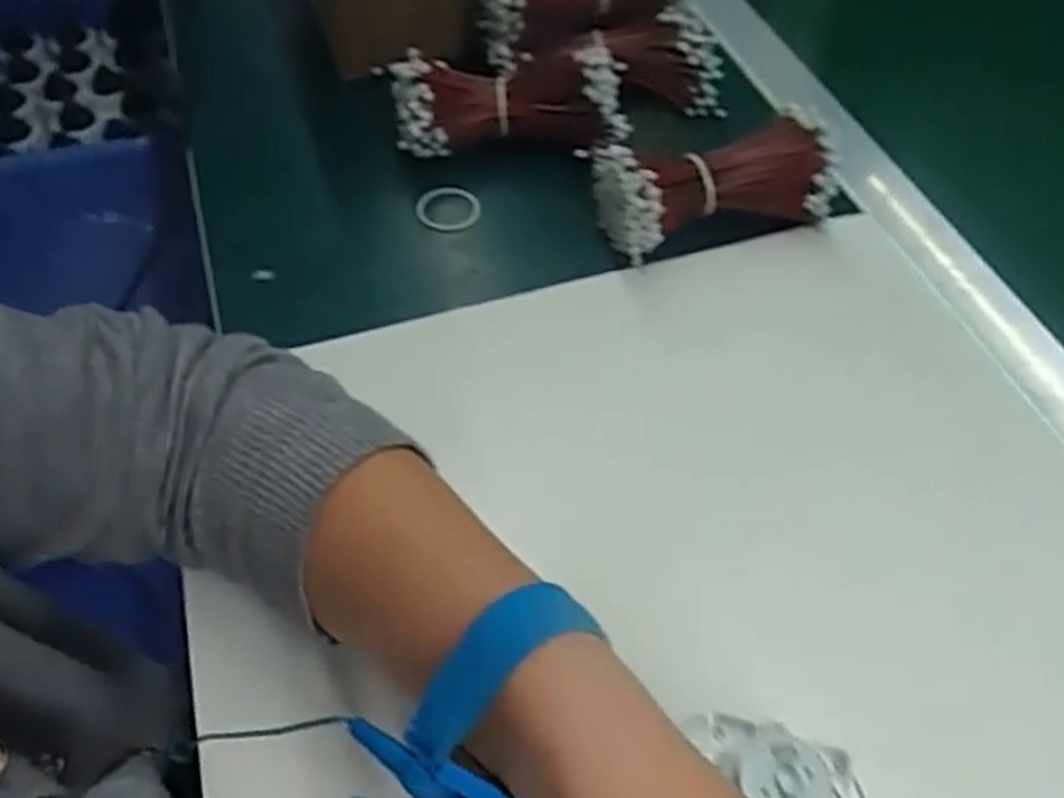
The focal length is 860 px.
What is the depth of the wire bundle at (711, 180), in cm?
46.0
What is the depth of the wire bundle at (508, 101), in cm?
50.1
